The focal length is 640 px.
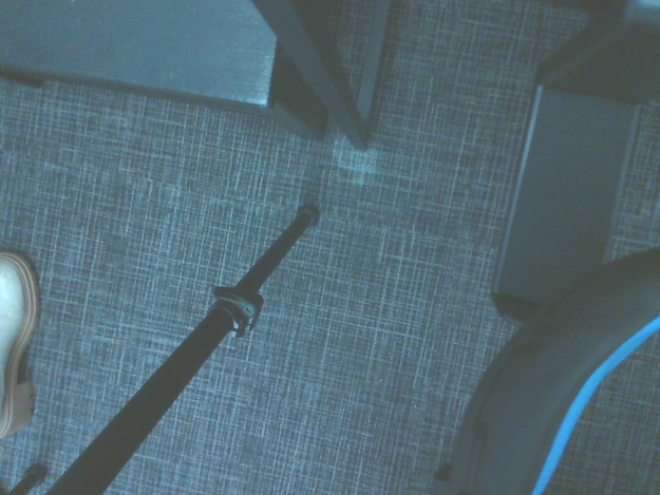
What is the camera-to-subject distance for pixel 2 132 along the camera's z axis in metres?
0.997

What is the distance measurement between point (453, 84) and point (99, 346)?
66.4cm

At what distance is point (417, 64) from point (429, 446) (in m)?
0.558

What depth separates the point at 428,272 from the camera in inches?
36.71

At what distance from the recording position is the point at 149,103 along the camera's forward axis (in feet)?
3.158

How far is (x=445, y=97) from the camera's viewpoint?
0.915m

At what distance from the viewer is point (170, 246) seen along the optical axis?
0.975 metres

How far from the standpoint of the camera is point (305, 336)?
3.151 feet

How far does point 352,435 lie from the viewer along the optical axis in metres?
0.965

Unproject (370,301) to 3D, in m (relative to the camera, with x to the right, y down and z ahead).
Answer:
(0.059, 0.080, 0.946)

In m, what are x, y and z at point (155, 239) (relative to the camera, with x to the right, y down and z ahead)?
(-0.265, -0.013, 0.976)

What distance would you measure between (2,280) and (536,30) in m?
0.868

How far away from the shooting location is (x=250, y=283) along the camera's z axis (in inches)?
24.54

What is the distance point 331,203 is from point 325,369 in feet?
0.820
